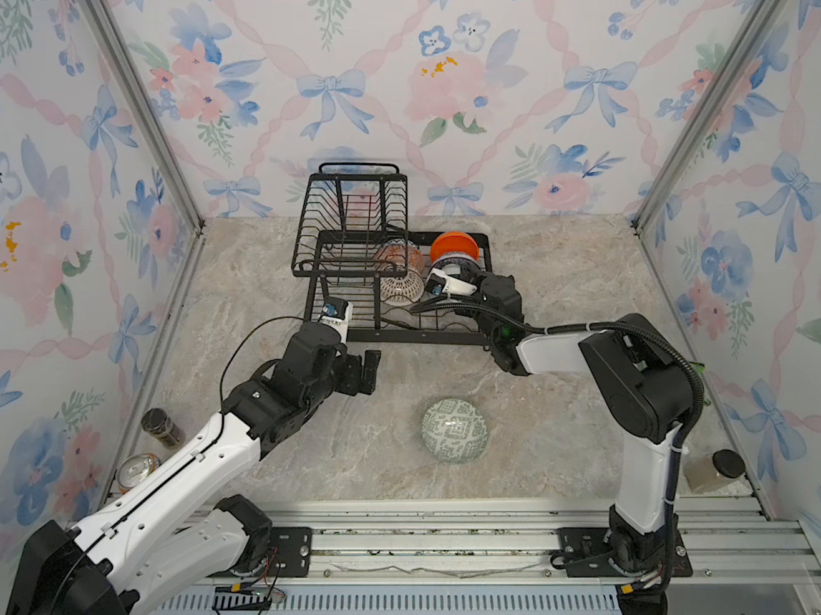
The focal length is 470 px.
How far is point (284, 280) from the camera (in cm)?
111.0
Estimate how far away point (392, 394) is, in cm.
93.1
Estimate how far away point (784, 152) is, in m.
0.82
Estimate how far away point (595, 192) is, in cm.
120.2
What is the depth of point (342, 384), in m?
0.71
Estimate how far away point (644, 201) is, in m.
1.22
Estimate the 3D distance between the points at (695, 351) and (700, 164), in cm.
42.5
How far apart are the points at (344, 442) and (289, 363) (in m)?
0.34
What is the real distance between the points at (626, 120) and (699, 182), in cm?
22.0
